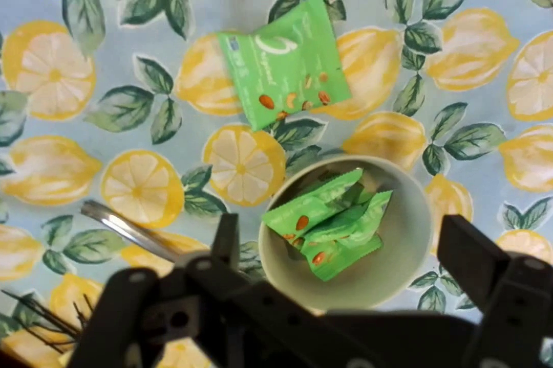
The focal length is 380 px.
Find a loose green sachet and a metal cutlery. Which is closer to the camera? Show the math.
Loose green sachet: pixel (287, 67), depth: about 29.8 cm
Metal cutlery: pixel (129, 230), depth: about 35.5 cm
Compare the depths: 29.8 < 35.5
Closer to the camera: loose green sachet
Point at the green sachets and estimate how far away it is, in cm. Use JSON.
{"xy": [336, 225], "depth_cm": 31.0}
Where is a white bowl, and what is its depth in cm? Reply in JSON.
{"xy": [394, 266], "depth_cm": 33.0}
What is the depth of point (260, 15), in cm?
30.3
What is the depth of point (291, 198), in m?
0.328
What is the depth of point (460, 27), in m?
0.314
